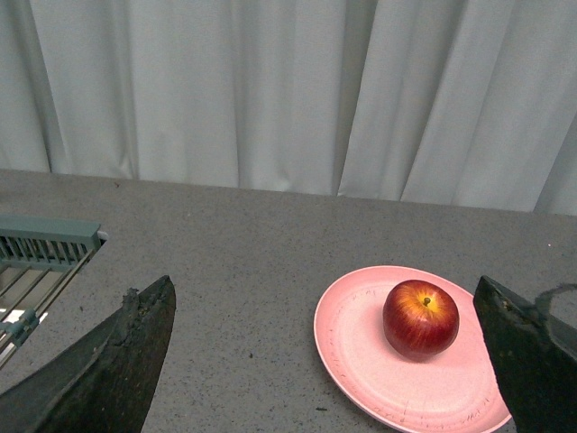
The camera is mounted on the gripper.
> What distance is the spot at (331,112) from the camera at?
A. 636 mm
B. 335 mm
A
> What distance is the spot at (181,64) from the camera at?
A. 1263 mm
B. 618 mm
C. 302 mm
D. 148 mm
B
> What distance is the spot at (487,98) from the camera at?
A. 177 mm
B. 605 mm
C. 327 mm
B
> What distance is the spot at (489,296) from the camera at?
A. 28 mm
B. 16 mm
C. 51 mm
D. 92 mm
D
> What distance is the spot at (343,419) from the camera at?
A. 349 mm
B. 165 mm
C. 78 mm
A
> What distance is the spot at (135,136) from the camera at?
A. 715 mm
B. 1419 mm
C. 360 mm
A
